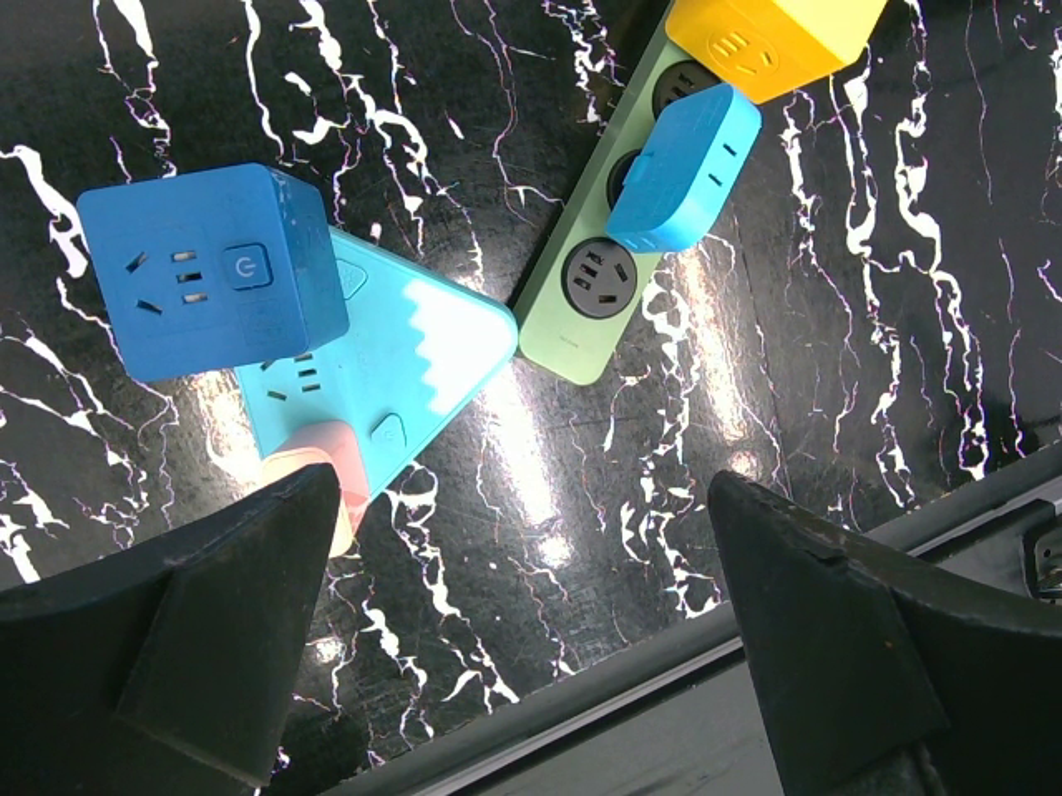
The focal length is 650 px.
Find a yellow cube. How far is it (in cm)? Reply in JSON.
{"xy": [769, 48], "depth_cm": 25.5}
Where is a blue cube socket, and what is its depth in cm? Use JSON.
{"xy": [211, 261], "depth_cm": 19.4}
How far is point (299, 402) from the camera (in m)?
0.265
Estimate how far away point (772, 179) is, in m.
0.343
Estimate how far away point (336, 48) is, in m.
0.277
